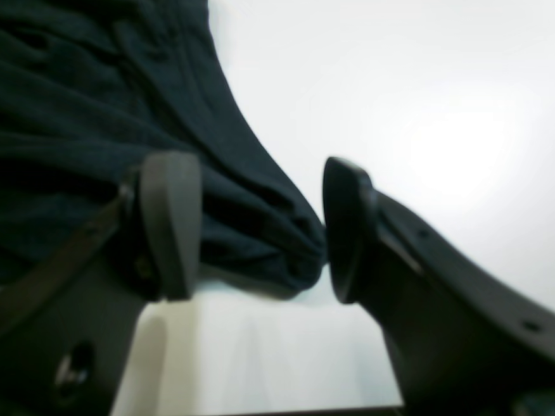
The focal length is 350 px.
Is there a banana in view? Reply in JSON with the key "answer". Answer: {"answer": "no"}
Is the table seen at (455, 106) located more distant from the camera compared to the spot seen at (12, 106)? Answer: yes
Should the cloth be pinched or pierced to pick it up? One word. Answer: Pinched
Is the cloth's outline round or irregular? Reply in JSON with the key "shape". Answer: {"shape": "irregular"}
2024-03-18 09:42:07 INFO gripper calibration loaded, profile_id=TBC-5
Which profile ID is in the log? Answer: The profile ID in the log is TBC-5.
